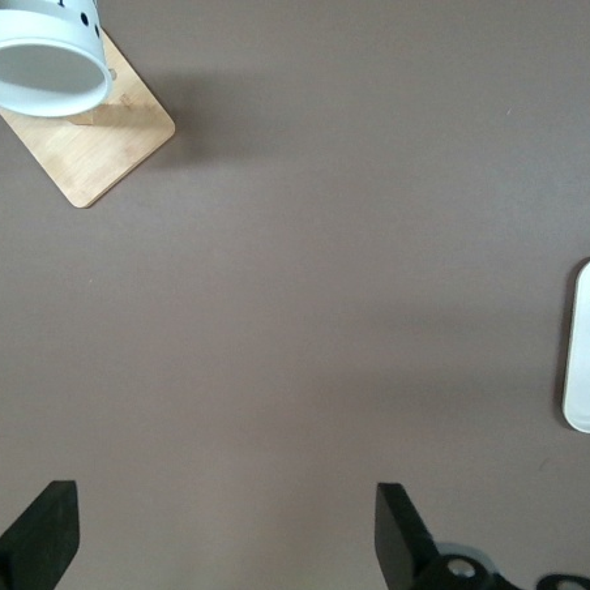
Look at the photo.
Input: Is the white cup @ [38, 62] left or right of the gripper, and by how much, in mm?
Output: Left by 143 mm
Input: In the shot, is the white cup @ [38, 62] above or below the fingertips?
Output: Above
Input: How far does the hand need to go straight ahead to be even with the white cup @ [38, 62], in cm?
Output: Around 20.4 cm
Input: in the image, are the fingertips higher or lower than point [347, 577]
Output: Higher
